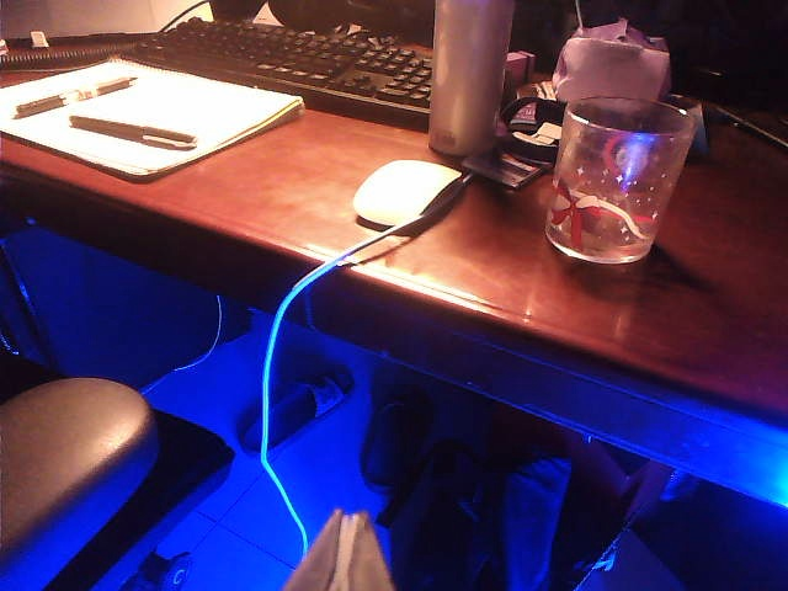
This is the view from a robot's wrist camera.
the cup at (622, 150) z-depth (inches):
13.4
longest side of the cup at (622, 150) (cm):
11.2
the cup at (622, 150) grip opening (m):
0.076
